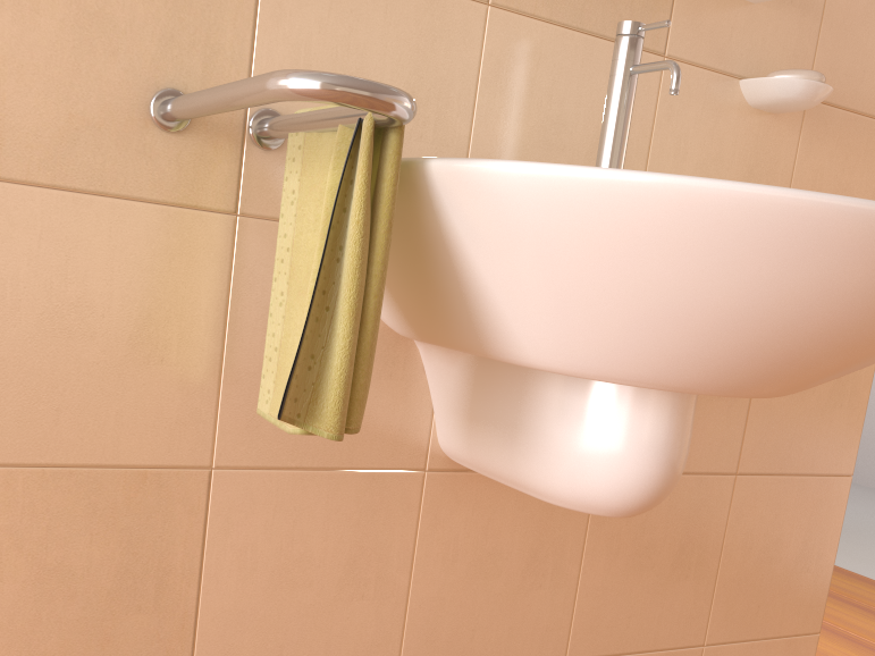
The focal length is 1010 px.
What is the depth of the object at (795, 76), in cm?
131.3
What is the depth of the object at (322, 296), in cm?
91.0
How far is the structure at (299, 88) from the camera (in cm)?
86.3
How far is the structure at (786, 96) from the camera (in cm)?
131.5
